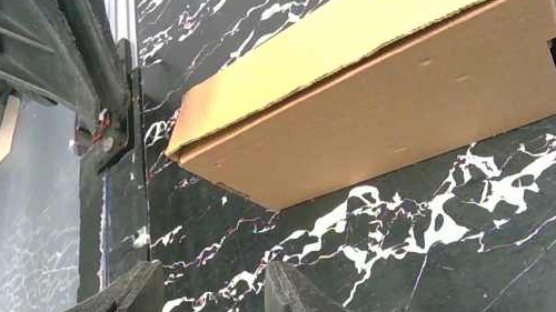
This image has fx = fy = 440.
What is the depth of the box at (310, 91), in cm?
18.7
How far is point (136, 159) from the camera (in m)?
0.484
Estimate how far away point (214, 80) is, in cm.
24.7
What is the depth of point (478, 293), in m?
0.208
